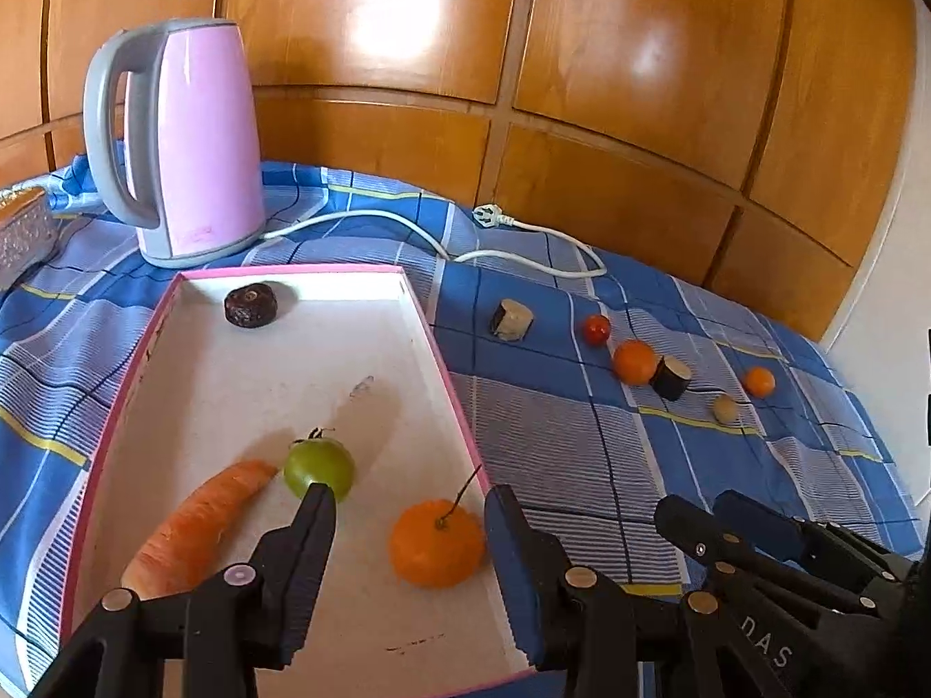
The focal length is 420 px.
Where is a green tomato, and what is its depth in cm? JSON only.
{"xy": [321, 461], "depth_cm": 18.6}
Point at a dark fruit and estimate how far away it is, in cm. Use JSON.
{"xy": [248, 305], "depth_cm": 28.2}
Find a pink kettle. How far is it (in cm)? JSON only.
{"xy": [191, 196], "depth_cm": 31.7}
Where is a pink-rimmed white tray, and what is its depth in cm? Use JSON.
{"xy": [348, 361], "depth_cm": 28.1}
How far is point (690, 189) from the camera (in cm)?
45.2
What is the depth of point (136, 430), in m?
0.202
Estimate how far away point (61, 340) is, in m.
0.269
